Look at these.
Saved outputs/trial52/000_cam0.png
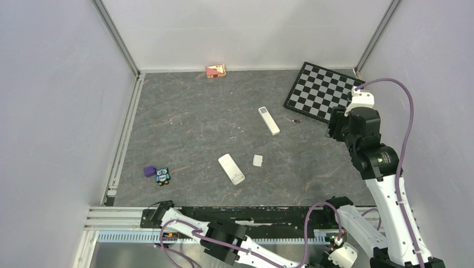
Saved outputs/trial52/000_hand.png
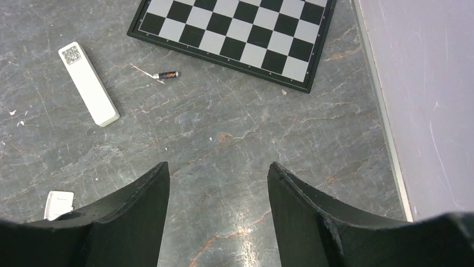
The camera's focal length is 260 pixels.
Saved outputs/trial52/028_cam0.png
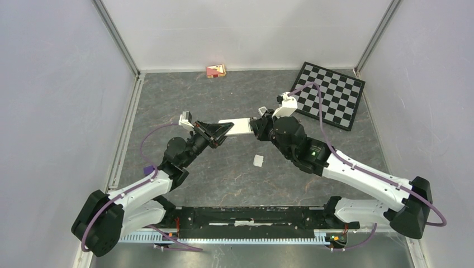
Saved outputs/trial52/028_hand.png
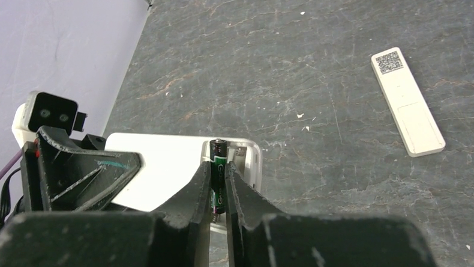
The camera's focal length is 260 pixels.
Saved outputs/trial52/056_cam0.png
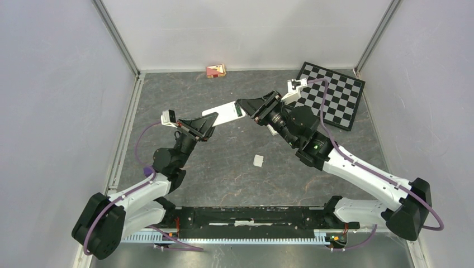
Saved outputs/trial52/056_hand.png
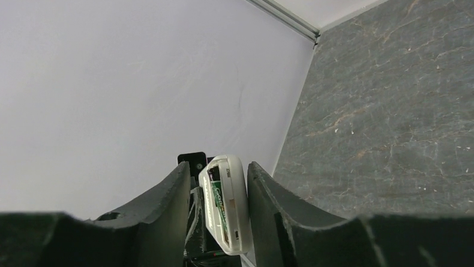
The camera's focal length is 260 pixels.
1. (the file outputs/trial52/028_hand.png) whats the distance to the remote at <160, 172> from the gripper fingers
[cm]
4.4 cm
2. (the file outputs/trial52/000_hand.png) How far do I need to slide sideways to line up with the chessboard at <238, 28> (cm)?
right by 3.0 cm
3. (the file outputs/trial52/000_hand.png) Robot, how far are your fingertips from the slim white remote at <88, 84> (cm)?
35.2 cm
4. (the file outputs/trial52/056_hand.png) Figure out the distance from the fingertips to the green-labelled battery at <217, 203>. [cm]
2.2 cm
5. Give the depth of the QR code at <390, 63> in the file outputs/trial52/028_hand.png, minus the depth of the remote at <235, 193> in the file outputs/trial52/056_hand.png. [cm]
21.0 cm
